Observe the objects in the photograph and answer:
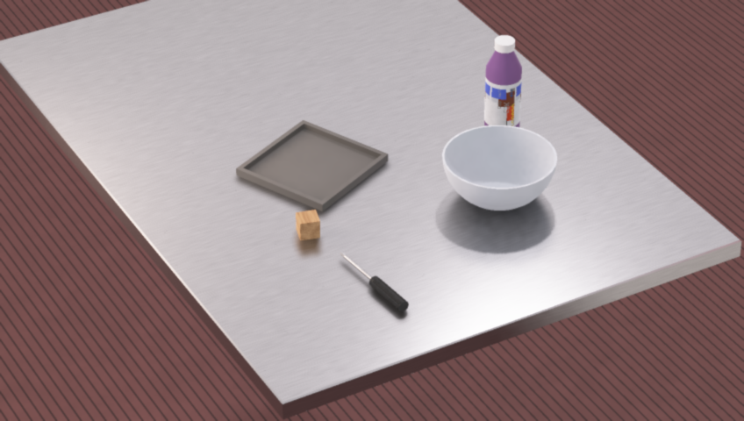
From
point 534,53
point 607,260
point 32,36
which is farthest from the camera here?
point 534,53

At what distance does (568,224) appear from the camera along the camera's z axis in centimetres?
336.6

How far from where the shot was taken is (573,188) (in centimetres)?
344.1

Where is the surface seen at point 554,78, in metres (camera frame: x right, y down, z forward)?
(0.409, -0.295, 5.248)

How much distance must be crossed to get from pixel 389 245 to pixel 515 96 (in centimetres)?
34.9

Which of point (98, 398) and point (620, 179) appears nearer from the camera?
point (620, 179)

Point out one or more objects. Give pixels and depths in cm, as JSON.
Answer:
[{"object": "bowl", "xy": [499, 166], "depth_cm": 346.2}, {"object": "tray", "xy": [312, 165], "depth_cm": 348.6}]

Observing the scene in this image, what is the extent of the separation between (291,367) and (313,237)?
0.954 ft

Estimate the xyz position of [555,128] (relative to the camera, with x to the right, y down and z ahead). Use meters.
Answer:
(0.280, -0.125, 3.572)

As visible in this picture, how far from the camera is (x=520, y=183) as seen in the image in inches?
135.43

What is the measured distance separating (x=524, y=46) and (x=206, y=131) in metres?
1.909

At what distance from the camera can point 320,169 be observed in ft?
11.404

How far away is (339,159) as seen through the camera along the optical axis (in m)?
3.499

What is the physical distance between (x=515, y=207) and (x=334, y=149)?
1.036 feet

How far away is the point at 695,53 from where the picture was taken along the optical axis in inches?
209.95

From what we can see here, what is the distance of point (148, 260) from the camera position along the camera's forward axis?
469.0 centimetres

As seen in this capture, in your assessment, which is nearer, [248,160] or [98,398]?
[248,160]

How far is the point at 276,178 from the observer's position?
136.12 inches
